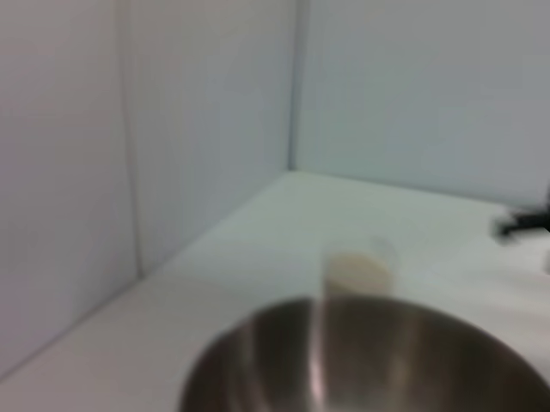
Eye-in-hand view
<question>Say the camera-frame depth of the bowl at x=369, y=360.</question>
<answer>About 399mm</answer>
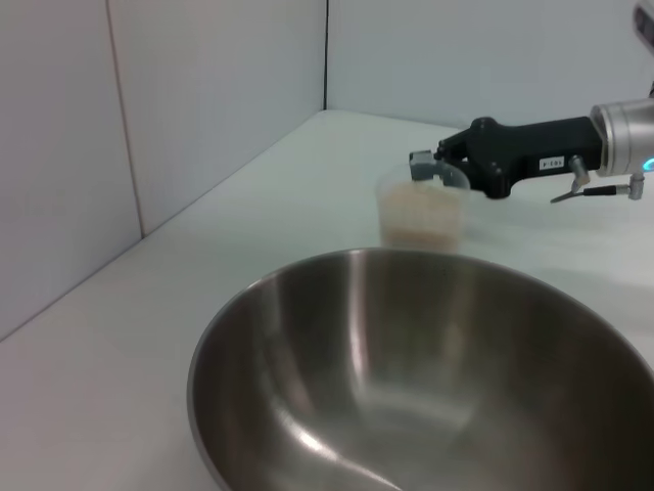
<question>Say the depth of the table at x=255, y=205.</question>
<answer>About 619mm</answer>
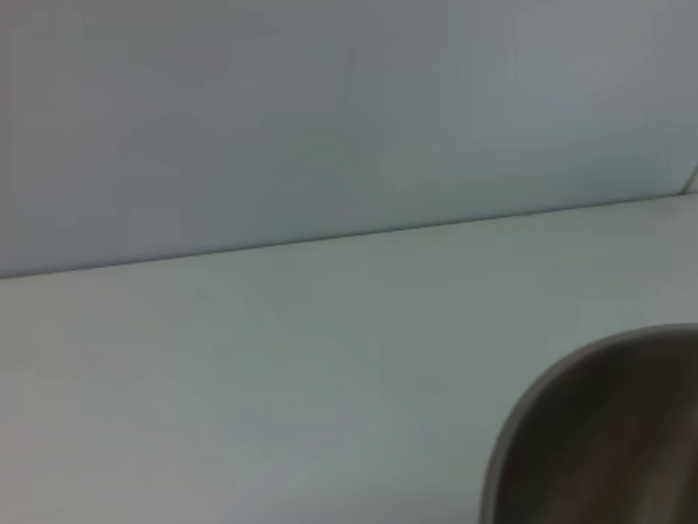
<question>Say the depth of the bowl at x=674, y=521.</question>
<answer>About 293mm</answer>
